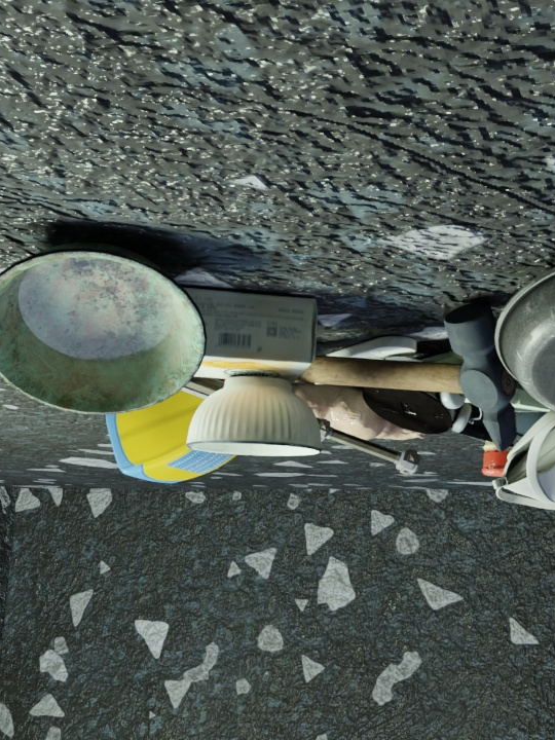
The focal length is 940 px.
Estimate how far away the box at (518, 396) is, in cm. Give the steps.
Edges: (435, 355), (546, 412)
Physical size ≈ 13.8 cm
Size in the image = √((546 - 435)² + (412 - 355)²) = 125 px
Depth = focal length · physical size / size in the image = 940 · 13.8 / 125 = 103.8 cm
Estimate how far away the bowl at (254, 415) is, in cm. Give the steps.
Edges: (187, 434), (321, 434)
Physical size ≈ 11.8 cm
Size in the image = 321 - 187 = 134 px
Depth = focal length · physical size / size in the image = 940 · 11.8 / 134 = 82.8 cm
